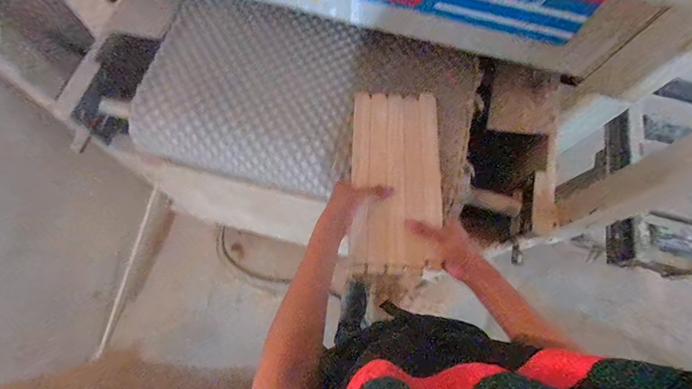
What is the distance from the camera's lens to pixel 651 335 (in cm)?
145.2

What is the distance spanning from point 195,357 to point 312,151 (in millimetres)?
1146

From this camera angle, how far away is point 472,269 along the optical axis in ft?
1.66

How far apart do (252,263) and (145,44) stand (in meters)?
0.97

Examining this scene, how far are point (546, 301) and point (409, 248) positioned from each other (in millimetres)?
1432

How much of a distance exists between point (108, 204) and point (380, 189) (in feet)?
3.33

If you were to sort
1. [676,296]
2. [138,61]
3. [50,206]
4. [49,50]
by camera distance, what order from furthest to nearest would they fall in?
[676,296]
[50,206]
[138,61]
[49,50]

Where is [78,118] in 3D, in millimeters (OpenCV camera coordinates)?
(-532, -151, 672)

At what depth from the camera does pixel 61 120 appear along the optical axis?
0.66m

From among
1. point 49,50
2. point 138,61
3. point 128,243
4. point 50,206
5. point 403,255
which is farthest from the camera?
point 128,243

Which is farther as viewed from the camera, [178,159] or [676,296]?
[676,296]

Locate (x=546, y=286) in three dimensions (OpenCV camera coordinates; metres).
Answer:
(0.961, 0.438, 1.615)

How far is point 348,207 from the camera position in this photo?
1.780 ft

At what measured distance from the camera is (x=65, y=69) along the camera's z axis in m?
0.64

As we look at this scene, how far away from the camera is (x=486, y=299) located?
1.612ft

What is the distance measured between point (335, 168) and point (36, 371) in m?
1.17

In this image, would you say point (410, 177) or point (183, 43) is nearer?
point (410, 177)

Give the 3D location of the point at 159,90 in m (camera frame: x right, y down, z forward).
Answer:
(-0.351, -0.196, 0.633)

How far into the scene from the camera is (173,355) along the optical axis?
4.244ft

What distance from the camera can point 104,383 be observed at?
1158 millimetres

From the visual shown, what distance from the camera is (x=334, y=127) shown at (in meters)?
0.62

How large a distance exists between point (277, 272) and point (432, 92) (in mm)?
1107

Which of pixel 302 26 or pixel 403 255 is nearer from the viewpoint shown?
pixel 403 255
